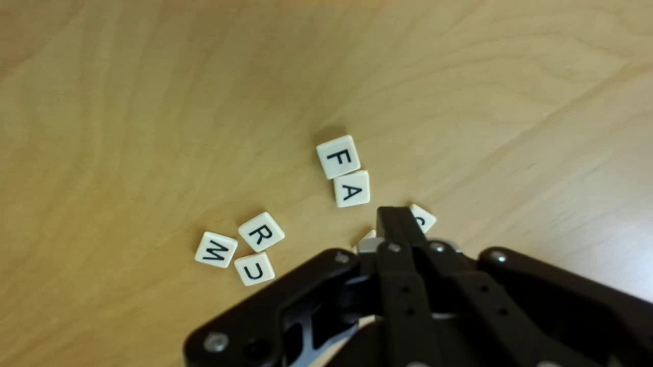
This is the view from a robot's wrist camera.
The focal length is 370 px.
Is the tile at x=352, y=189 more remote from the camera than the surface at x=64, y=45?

yes

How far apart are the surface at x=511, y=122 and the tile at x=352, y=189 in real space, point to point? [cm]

I'd say 9.1 cm.

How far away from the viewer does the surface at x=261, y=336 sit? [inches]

It's 3.5 in away.

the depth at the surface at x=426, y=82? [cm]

Estimated at 18.0 cm.

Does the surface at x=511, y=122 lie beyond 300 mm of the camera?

no

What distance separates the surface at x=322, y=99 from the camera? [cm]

Around 17.5 cm.

